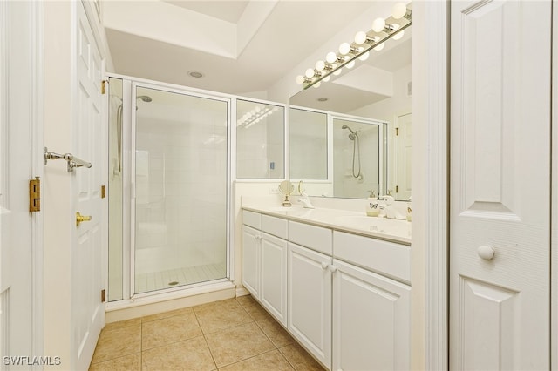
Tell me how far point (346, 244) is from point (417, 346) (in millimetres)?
448

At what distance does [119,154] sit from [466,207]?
234 cm

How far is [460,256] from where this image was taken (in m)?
0.76

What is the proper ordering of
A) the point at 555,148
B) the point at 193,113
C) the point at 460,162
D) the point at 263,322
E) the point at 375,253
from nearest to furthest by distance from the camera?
the point at 555,148 → the point at 460,162 → the point at 375,253 → the point at 263,322 → the point at 193,113

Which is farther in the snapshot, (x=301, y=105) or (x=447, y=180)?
(x=301, y=105)

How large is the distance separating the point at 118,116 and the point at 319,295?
2071mm

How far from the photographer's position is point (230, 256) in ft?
8.18

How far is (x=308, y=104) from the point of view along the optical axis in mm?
2506

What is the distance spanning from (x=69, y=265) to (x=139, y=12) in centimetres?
213

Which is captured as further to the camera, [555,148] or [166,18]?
[166,18]

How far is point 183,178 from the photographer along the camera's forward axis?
243 cm

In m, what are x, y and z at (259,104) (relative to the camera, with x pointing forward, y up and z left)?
(2.74, 0.87, 0.21)

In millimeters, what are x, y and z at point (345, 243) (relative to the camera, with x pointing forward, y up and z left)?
(1182, -271, -311)

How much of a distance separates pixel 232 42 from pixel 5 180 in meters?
2.39

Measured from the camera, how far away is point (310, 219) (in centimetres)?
145

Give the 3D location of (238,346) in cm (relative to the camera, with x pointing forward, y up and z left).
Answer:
(166, -106, 27)

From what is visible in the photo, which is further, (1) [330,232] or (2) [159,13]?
(2) [159,13]

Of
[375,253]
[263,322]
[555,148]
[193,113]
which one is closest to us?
[555,148]

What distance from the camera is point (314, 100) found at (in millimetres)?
2408

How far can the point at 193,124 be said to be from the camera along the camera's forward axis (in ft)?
8.06

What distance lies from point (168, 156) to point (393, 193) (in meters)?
1.94

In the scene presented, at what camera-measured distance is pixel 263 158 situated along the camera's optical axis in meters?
2.77

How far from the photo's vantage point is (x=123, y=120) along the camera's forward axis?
212cm
